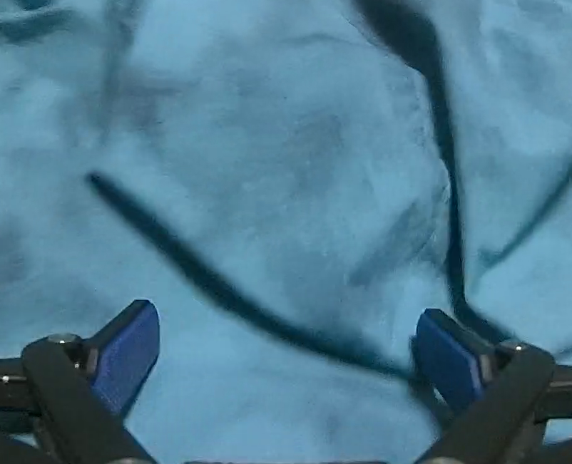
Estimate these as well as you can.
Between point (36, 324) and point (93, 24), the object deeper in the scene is point (93, 24).
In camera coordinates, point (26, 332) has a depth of 178 millimeters.
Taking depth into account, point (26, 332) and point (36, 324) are 5 millimeters apart.
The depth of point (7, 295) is 186 millimeters.
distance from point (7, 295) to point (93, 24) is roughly 175 millimeters
